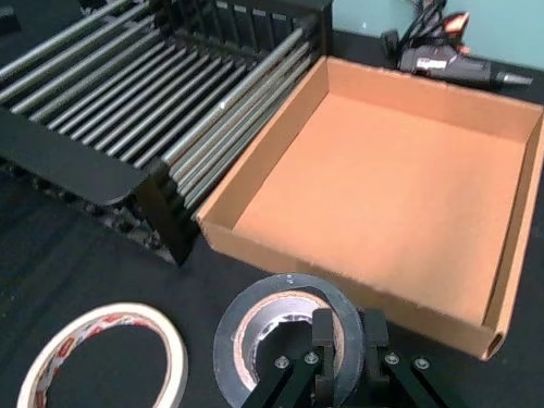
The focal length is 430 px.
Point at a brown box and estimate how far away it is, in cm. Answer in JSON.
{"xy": [387, 184], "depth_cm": 34.2}
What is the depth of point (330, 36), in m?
0.391
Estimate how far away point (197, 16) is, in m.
0.456
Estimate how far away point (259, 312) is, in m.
0.183
